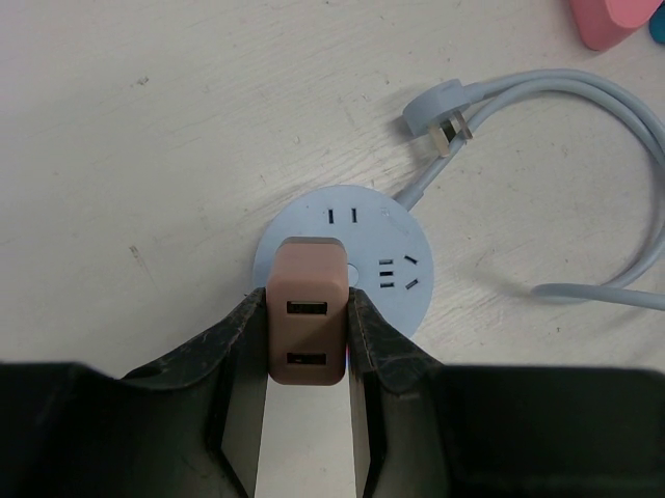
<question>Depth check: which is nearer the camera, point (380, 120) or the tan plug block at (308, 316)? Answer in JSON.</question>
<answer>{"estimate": "tan plug block at (308, 316)"}</answer>
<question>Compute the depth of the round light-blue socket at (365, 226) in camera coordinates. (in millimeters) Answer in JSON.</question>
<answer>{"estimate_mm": 223}</answer>
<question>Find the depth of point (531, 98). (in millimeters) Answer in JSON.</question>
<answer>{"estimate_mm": 266}</answer>
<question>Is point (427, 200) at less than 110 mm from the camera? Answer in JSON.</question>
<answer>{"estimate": false}</answer>
